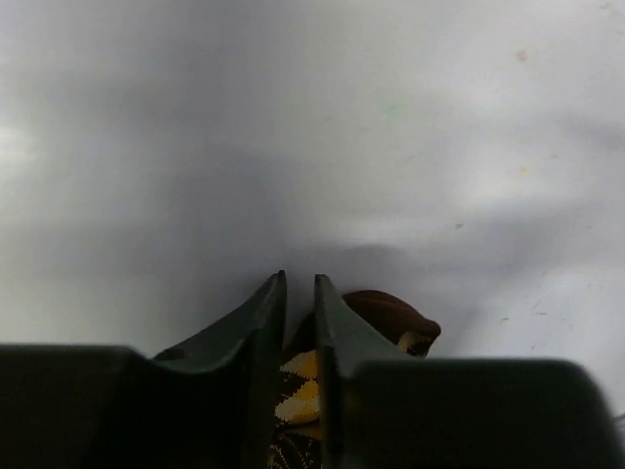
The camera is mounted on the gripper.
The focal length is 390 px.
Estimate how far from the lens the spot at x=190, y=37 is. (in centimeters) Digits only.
10.1
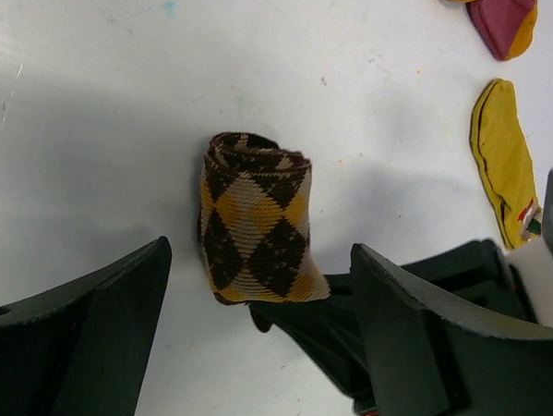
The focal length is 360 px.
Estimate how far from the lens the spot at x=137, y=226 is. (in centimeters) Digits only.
17.5
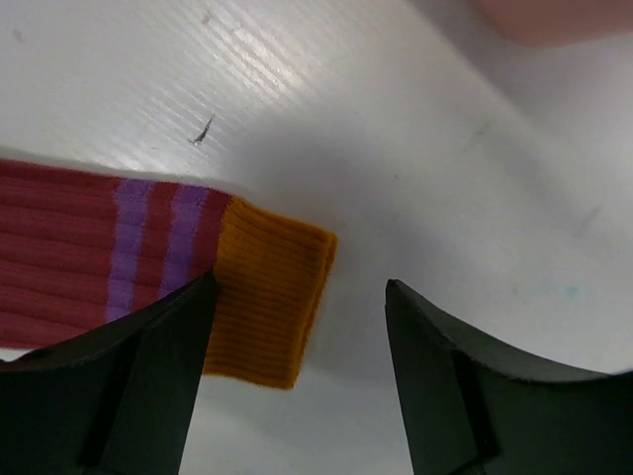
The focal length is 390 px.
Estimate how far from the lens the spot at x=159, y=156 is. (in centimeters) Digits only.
15.1
